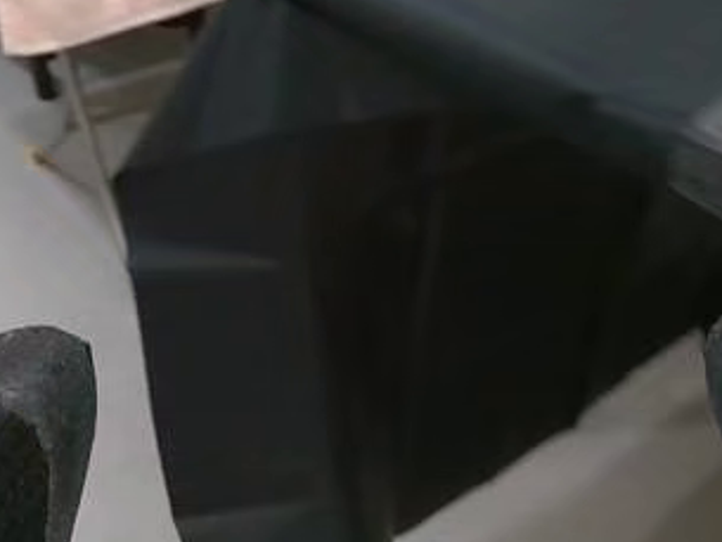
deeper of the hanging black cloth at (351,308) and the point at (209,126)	The hanging black cloth at (351,308)
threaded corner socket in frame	No
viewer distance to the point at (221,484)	616 mm
